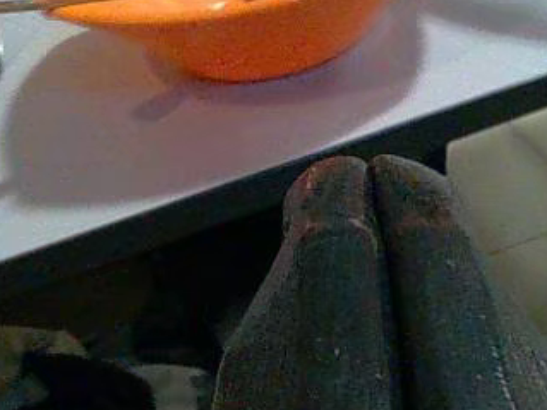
Check whether the point at (436,81) lies at a greater depth than the point at (345,301). Format: JSON
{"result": true}
how far away is the point at (206,196) from the camera in this shot
(in mm) Format: JSON
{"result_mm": 236}
Is the separation between the point at (450,247) and the camera under 97 millimetres? Format: JSON
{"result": true}
Find the depth of the point at (300,289). (in mm) Format: JSON
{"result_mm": 68}
At what distance from the camera does the point at (307,179) appear? (in mm) Format: JSON
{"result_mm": 95}
Does the point at (280,83) lie beyond 700 millimetres of the camera? Format: JSON
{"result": false}
